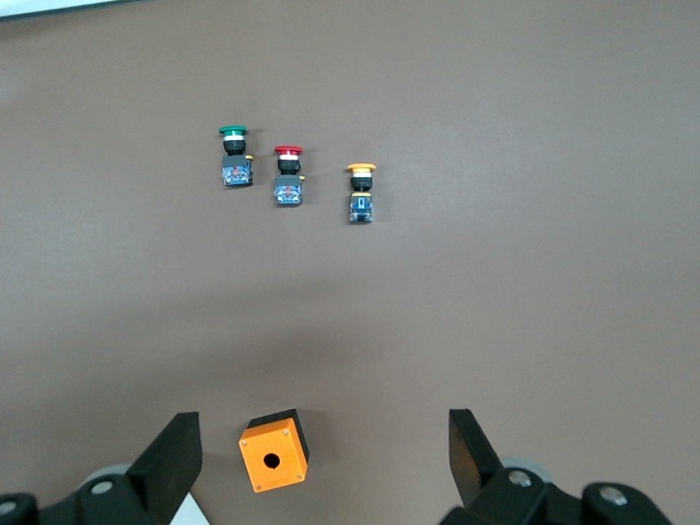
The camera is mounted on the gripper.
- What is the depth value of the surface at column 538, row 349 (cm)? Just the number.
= 60.6
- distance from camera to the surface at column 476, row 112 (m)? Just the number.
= 0.576
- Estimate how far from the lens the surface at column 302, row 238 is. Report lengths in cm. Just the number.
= 59.9
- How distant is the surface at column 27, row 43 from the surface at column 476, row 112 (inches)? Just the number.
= 24.7
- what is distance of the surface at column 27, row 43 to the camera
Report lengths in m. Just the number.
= 0.582
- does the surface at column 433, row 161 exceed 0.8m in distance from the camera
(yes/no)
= no
